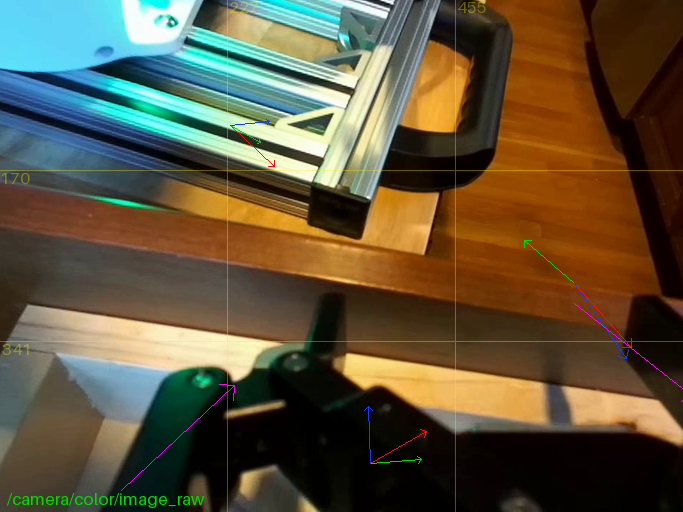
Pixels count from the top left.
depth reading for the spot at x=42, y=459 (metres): 0.191
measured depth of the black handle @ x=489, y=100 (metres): 0.419
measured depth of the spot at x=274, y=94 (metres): 0.384
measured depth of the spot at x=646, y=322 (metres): 0.143
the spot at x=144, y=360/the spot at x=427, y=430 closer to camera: spot at x=427, y=430
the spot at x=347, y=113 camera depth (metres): 0.370
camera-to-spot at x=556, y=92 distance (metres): 1.834
